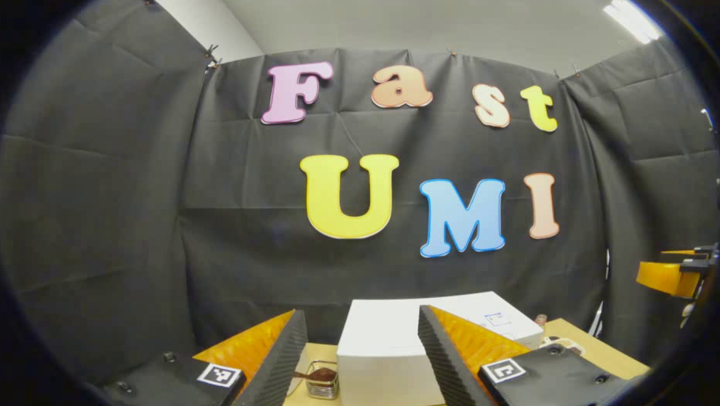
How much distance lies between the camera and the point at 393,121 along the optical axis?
896 mm

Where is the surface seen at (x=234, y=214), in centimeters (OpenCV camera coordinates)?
(-44.4, 4.9, 79.2)

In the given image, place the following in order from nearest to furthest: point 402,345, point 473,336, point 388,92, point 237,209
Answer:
point 473,336, point 402,345, point 237,209, point 388,92

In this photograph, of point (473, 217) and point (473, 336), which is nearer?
point (473, 336)

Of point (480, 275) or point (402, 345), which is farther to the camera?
point (480, 275)

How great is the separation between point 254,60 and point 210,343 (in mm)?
1457

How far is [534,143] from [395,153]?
26.94 inches

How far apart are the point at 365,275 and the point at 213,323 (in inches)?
26.12

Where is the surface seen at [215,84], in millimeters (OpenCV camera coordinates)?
(-664, -616, 865)

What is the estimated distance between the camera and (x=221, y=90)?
871mm

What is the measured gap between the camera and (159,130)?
632 millimetres

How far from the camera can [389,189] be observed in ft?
2.801

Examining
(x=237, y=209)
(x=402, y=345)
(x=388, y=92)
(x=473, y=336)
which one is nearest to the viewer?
(x=473, y=336)

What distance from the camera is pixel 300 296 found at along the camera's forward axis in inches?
30.80

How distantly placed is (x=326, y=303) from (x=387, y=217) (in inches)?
15.92

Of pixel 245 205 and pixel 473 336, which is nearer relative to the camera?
pixel 473 336

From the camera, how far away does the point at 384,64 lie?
3.089 feet

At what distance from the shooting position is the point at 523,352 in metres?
0.073

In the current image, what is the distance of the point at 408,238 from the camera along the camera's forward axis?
83.1 cm

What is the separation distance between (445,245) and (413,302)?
291 mm

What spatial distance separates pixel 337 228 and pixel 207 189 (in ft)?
1.672

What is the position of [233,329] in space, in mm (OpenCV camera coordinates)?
(-491, 564, 751)

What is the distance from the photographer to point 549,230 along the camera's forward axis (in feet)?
2.742
